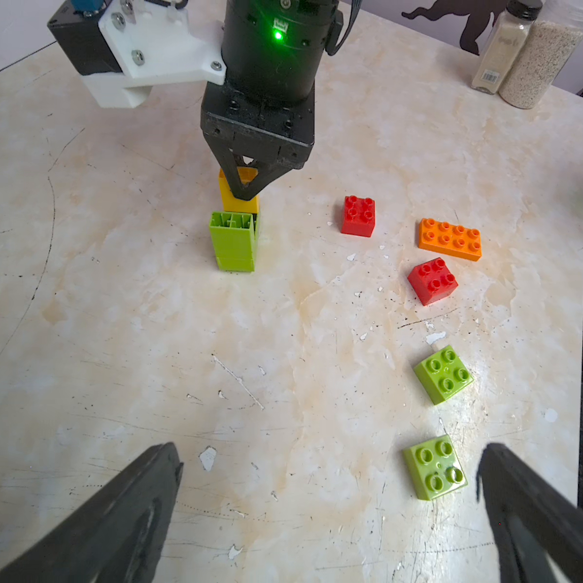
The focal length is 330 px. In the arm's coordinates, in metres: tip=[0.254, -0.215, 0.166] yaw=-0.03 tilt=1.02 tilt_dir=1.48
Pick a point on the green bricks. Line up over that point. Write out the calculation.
Green bricks: pixel (231, 248)
Where the gripper would land: (301, 480)
Error right in the picture ≈ -0.065 m
Error up in the picture ≈ 0.156 m
Picture right, in the arm's axes = (cos(yaw), sin(yaw)) = (cos(-0.03), sin(-0.03)) = (1.000, -0.030)
Picture up, in the arm's axes = (-sin(yaw), cos(yaw)) = (0.030, 1.000)
Move = error right * picture right + error up * picture up = -0.065 * (1.000, -0.030) + 0.156 * (0.030, 1.000) = (-0.060, 0.158) m
Goal = tip + move = (0.254, -0.215) + (-0.060, 0.158) = (0.194, -0.057) m
Length of the move = sqrt((-0.060)^2 + 0.158^2) = 0.169 m
Lined up before the move (within 0.02 m)? 0.169 >= 0.02, so no
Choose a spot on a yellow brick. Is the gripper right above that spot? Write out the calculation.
Yellow brick: pixel (239, 203)
Where the gripper would land: (301, 480)
Error right in the picture ≈ -0.064 m
Error up in the picture ≈ 0.202 m
Picture right, in the arm's axes = (cos(yaw), sin(yaw)) = (cos(-0.03), sin(-0.03)) = (1.000, -0.030)
Picture up, in the arm's axes = (-sin(yaw), cos(yaw)) = (0.030, 1.000)
Move = error right * picture right + error up * picture up = -0.064 * (1.000, -0.030) + 0.202 * (0.030, 1.000) = (-0.058, 0.204) m
Goal = tip + move = (0.254, -0.215) + (-0.058, 0.204) = (0.196, -0.011) m
Length of the move = sqrt((-0.058)^2 + 0.204^2) = 0.212 m
Lined up (within 0.02 m)? 0.212 >= 0.02, so no
